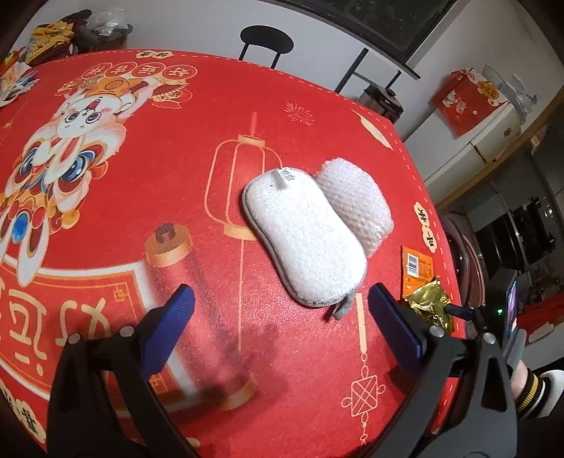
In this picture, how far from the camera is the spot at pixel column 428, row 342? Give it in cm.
It's about 6.1 centimeters away.
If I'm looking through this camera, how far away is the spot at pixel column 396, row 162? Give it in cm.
About 44.0 centimeters from the camera.
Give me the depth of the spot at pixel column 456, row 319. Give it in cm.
That's 28.6 centimeters.
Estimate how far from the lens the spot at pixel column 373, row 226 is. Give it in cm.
The depth is 23.0 centimeters.
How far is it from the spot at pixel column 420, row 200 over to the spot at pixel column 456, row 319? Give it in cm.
That's roughly 26.5 centimeters.
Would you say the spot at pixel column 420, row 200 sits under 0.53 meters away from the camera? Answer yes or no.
yes
